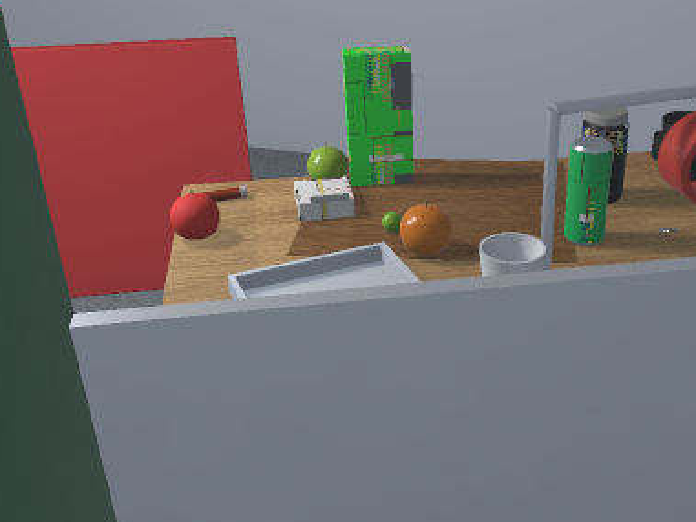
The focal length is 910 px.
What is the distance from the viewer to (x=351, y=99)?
1.293 meters

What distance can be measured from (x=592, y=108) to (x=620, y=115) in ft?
0.953

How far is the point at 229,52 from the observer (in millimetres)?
2706

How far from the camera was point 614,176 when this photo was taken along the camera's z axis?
1.238m

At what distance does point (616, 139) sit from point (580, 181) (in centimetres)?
14.1

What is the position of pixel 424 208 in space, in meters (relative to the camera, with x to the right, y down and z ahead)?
(0.096, -0.066, 1.130)

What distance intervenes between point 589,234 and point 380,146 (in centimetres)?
34.7

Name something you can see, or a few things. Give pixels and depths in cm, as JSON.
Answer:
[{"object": "box", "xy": [379, 114], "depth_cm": 130.6}]

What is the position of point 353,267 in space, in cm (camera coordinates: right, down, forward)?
(0.8, 0.7, 113.2)

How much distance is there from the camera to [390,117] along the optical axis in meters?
1.310

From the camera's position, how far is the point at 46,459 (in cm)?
127.0

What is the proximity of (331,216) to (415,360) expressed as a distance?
0.542 metres

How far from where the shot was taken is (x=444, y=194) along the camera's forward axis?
51.89 inches

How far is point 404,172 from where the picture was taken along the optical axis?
1.351m

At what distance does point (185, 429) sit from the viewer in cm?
75.7
